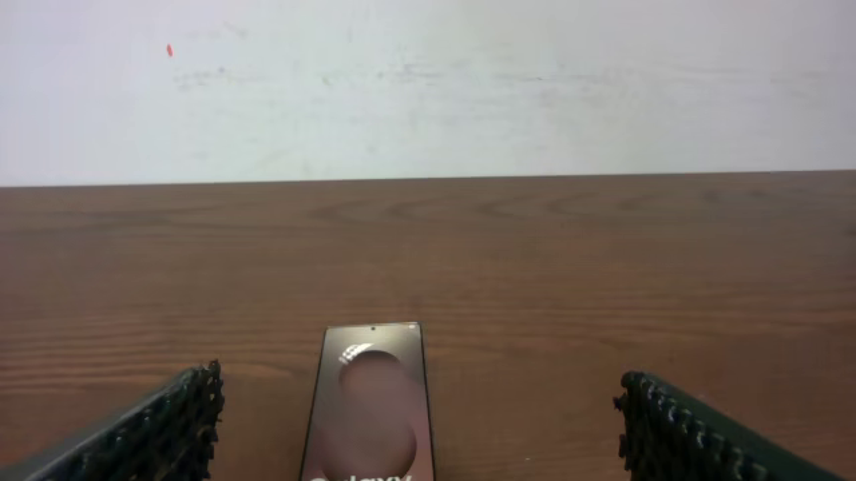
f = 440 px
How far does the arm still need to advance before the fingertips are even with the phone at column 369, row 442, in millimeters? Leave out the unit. 116
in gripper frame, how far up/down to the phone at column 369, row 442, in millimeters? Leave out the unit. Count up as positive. -159
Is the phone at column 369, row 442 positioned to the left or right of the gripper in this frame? left
